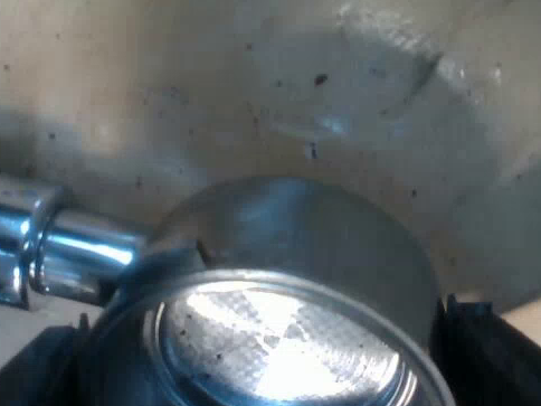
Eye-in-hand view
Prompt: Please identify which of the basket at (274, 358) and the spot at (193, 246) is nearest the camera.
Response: spot at (193, 246)

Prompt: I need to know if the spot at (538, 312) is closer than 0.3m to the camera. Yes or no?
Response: yes

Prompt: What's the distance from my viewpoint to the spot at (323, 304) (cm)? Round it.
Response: 9

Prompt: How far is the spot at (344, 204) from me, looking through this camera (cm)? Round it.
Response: 11

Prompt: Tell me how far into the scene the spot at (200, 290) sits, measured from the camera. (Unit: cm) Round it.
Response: 10

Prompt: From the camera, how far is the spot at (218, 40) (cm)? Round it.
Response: 11

